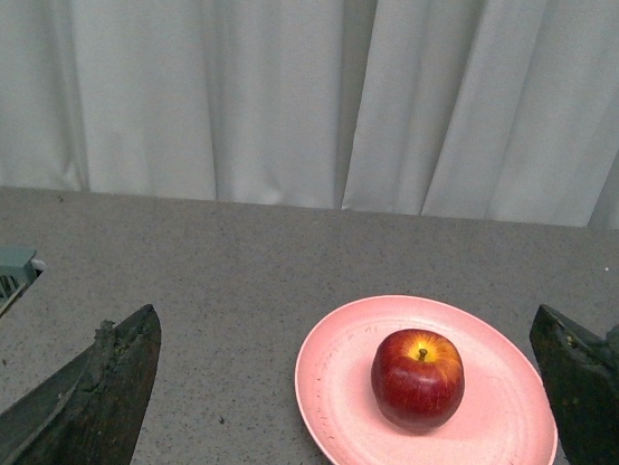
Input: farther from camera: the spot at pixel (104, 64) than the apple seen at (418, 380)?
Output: yes
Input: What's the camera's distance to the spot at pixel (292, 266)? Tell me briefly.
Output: Somewhere near 58.3cm.
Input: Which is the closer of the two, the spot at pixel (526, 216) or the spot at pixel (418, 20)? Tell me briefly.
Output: Closer: the spot at pixel (418, 20)
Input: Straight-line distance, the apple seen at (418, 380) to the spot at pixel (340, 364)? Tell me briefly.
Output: It's about 10.6cm.
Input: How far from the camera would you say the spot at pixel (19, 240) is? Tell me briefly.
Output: Close to 59.3cm.
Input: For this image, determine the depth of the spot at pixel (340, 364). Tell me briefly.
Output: 44.0cm, roughly.
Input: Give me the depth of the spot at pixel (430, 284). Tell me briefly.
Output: The depth is 57.1cm.
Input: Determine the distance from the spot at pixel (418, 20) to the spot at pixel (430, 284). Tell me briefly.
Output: It's about 33.2cm.
